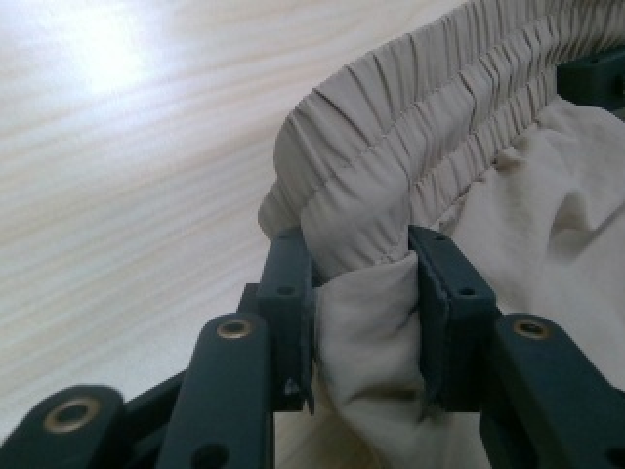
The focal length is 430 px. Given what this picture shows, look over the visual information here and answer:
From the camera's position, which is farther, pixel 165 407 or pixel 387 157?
pixel 387 157

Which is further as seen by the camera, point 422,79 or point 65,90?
point 65,90

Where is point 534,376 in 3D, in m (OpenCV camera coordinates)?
(0.031, 0.020, 0.058)

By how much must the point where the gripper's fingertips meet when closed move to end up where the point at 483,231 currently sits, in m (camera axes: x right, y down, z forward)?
(0.046, -0.009, 0.027)

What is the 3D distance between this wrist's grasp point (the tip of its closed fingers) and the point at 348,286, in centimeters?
2.2

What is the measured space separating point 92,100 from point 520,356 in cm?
19.8

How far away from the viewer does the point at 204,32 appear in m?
0.236

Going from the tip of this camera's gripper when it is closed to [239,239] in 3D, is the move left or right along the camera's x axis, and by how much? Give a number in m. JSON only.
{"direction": "left", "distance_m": 0.040}

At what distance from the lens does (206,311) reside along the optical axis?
0.149 meters

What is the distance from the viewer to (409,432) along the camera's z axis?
0.088 m

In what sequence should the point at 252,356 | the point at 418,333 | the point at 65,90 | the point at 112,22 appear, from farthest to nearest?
the point at 112,22 > the point at 65,90 > the point at 418,333 > the point at 252,356

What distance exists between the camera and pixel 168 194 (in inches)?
6.79

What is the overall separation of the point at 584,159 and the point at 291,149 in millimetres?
131

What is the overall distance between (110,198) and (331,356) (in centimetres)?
11.8

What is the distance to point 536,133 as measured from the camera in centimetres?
16.7

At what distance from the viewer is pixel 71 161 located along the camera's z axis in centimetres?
17.1

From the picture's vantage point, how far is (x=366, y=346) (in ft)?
0.297

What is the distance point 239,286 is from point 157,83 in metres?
0.115

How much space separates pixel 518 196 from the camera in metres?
0.153

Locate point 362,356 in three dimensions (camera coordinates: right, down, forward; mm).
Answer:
(11, 26, 90)

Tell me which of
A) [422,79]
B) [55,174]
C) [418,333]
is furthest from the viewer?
[55,174]

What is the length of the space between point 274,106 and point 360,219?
0.139 meters

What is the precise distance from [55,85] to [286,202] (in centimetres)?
14.3

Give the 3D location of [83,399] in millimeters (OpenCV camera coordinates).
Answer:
(-31, 23, 58)

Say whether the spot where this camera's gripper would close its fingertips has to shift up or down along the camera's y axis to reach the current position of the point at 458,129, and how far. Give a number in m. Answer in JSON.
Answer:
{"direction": "up", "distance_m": 0.042}

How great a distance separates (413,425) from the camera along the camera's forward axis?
88 mm
